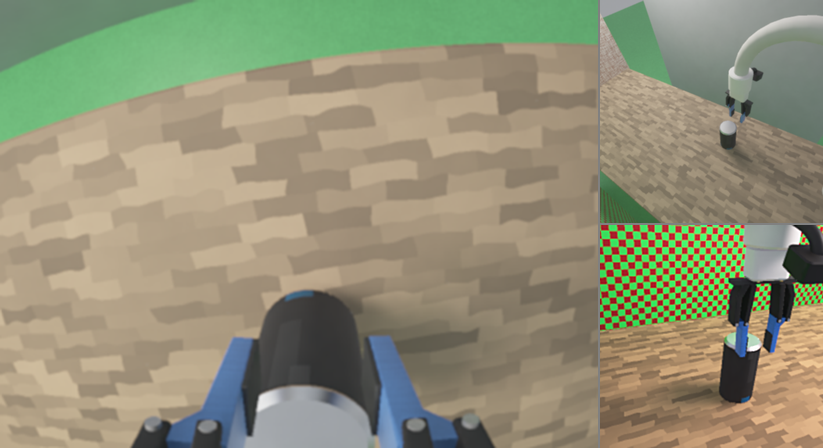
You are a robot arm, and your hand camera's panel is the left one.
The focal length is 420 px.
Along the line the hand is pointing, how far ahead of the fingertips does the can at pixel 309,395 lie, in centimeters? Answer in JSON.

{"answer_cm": 0.7}

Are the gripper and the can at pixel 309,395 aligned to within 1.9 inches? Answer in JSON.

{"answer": true}

